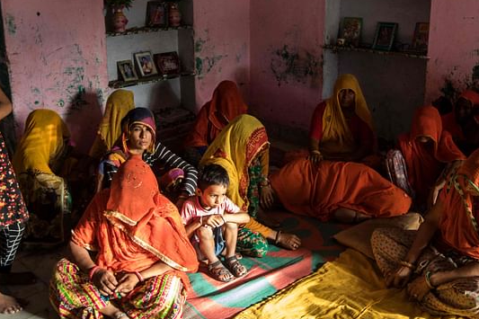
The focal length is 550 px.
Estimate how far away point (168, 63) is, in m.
6.320
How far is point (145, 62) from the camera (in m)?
6.137
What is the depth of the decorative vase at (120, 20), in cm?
558.2
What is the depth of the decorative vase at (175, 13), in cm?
606.6
